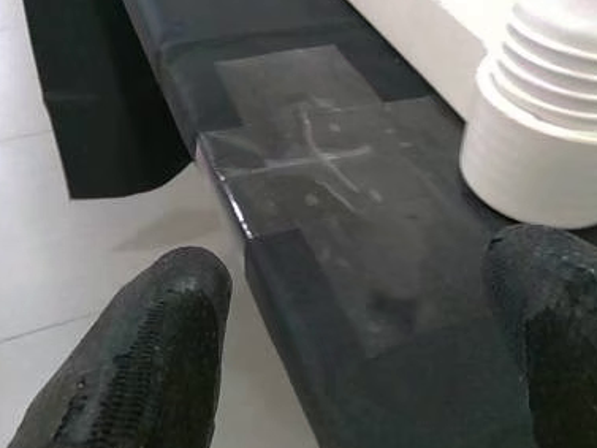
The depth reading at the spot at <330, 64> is two hundred sixty-nine millimetres.
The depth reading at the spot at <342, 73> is two hundred sixty-three millimetres.
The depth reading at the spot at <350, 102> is two hundred fifty millimetres.
